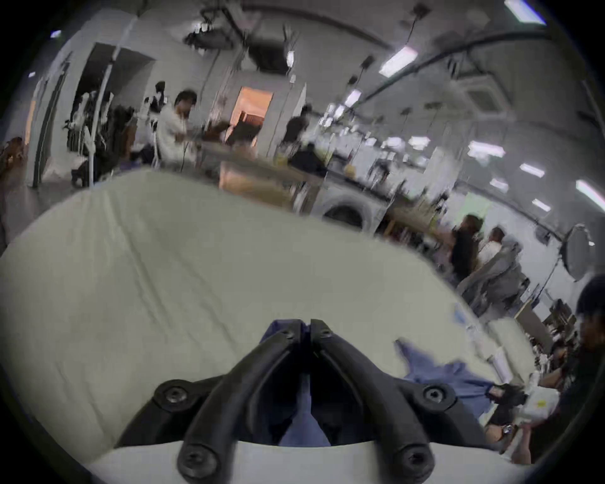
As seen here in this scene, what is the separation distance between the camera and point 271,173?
3.493 feet

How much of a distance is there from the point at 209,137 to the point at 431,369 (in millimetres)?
1479

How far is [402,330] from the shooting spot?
43.4 centimetres

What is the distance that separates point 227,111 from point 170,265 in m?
6.405

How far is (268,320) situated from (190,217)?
0.431 metres

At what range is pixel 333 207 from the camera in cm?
136.4

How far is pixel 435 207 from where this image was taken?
3496 millimetres

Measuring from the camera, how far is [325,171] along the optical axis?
121.8cm

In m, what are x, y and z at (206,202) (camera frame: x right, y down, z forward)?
(-0.398, -0.167, 0.662)

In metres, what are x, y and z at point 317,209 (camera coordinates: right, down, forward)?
(0.111, -0.254, 1.362)

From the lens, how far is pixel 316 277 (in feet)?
1.700

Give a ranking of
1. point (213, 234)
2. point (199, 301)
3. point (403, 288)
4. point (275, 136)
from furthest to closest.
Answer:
point (275, 136)
point (403, 288)
point (213, 234)
point (199, 301)

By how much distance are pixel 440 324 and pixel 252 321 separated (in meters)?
0.682

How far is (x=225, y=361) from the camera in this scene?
0.227 metres

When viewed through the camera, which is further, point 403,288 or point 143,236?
point 403,288

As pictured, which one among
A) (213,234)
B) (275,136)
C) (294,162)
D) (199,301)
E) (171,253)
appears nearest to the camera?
(199,301)

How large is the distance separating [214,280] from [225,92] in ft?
21.444

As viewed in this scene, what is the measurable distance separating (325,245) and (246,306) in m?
0.463

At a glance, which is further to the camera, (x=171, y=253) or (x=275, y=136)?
(x=275, y=136)

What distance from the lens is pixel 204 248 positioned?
427 millimetres

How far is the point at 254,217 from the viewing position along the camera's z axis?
70.8 centimetres

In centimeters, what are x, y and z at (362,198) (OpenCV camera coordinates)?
(46.1, -34.1, 131.7)

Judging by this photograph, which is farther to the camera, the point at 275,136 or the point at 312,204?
the point at 275,136
